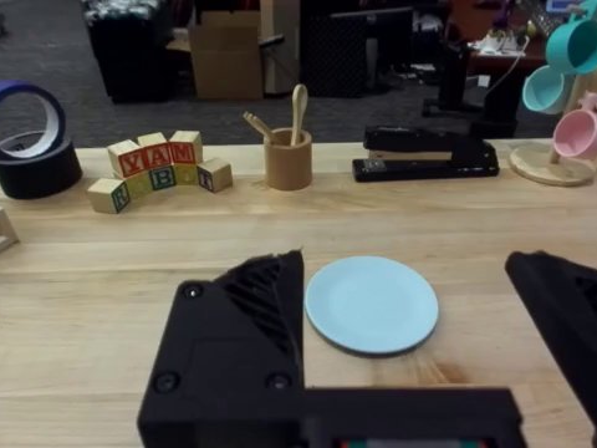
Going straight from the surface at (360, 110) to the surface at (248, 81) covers 79.5 cm.
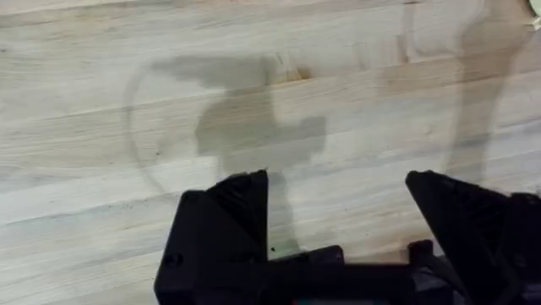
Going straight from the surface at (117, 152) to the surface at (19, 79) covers 15.5 cm.
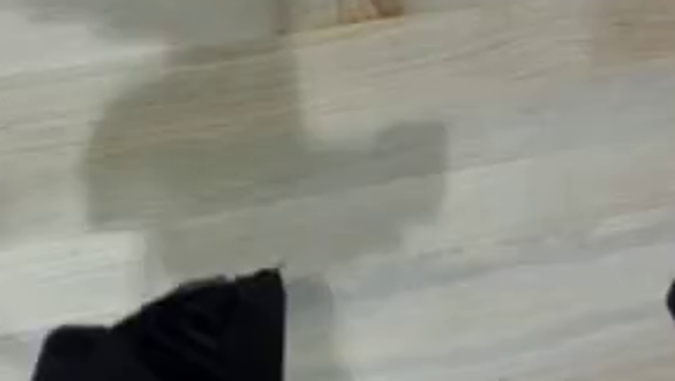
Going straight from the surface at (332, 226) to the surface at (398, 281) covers 5.3 cm.
